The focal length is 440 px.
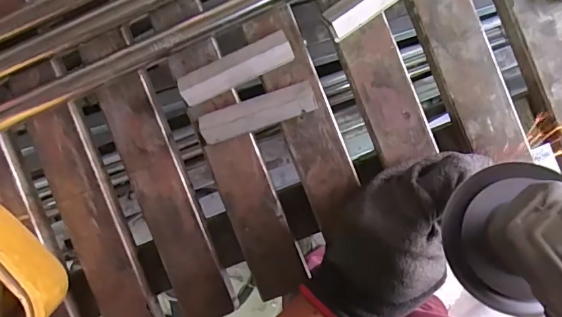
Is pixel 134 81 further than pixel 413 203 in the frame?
Yes

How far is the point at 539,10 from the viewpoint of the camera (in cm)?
38.4

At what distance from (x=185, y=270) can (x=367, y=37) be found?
273 millimetres

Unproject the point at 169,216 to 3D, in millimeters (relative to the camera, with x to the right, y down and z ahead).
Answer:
(-105, 54, 412)

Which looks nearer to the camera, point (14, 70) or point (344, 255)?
point (344, 255)

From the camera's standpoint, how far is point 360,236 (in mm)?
338

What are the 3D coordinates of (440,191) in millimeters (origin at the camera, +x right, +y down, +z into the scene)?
(114, 24, 313)

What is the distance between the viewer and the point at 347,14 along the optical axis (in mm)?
375

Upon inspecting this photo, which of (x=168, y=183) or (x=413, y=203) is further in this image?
(x=168, y=183)

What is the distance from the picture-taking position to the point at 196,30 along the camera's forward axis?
38.0 centimetres

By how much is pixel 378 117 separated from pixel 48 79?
310 millimetres

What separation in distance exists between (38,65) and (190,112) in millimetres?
149

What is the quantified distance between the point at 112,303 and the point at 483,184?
34.1 cm

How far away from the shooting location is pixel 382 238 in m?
0.32

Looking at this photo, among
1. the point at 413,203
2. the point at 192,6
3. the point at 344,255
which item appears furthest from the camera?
the point at 192,6

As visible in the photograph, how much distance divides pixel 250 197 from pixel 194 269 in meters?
0.09

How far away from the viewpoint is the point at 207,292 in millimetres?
415

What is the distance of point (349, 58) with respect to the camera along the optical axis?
0.40 metres

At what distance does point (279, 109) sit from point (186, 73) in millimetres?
94

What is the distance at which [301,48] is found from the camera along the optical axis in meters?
0.40

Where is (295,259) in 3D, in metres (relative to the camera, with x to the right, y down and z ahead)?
(0.014, 0.095, 0.409)

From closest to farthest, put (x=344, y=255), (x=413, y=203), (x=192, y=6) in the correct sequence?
(x=413, y=203) → (x=344, y=255) → (x=192, y=6)

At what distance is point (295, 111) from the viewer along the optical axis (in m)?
0.39
